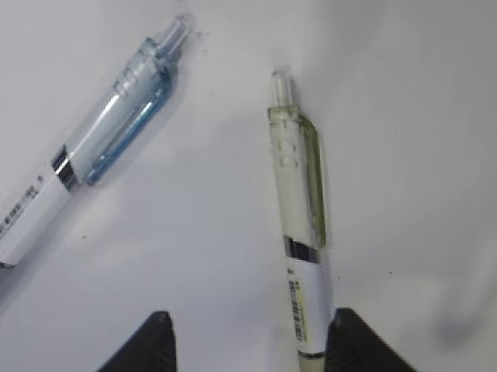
Q1. distance gripper fingertips→the pen at (x=294, y=134), in cm? Return JSON.
A1. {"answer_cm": 6.7}

